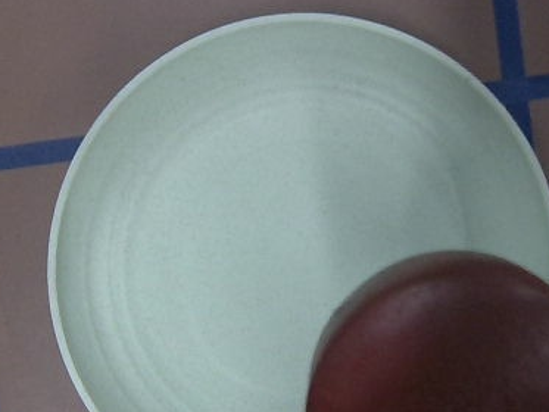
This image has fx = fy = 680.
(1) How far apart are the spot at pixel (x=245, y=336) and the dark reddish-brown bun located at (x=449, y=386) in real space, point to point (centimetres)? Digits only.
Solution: 16.9
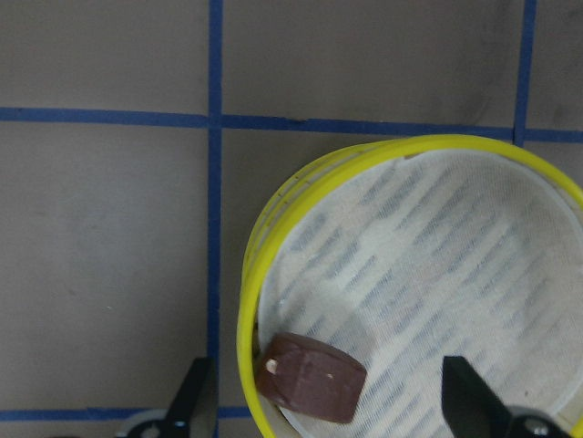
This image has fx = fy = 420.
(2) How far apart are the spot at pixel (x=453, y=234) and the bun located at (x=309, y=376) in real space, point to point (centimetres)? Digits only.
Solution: 12.3
